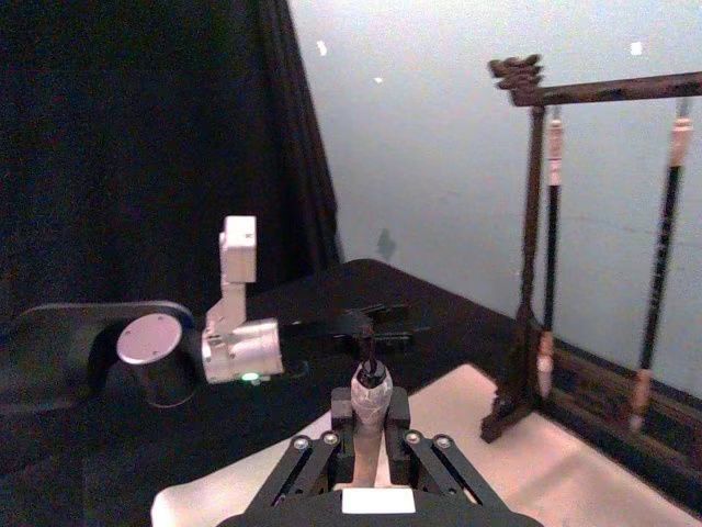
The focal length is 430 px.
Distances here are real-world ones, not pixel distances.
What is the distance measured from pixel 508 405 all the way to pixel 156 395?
35.9 cm

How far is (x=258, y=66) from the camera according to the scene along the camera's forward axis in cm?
93.9

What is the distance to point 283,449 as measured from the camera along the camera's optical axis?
1.591 ft

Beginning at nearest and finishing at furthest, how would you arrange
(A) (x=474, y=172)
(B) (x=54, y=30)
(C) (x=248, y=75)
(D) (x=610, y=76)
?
(D) (x=610, y=76), (A) (x=474, y=172), (B) (x=54, y=30), (C) (x=248, y=75)

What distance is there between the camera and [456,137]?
656mm

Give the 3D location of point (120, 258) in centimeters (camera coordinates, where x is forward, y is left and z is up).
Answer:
(85.7, 45.5, 1.1)

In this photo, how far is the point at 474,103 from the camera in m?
0.606

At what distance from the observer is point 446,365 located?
0.586 meters

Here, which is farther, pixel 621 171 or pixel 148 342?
pixel 621 171

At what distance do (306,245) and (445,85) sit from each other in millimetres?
553

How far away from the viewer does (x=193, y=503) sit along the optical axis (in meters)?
0.427

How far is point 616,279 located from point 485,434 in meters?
0.245

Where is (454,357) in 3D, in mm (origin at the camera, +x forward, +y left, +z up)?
(599, -147, -130)

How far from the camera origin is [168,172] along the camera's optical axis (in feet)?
2.880

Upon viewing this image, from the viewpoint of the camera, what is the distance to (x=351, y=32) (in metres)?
0.786

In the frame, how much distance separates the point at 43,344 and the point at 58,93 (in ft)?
1.826

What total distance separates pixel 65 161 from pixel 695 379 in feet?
3.260

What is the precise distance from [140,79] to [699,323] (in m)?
0.944

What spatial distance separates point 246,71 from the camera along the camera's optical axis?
0.928 meters

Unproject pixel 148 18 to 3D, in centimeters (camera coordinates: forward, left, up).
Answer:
(80.6, 37.6, 46.3)

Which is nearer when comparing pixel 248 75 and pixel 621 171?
pixel 621 171

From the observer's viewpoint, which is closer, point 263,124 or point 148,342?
point 148,342

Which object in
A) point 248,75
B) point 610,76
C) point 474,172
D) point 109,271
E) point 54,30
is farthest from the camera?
point 248,75
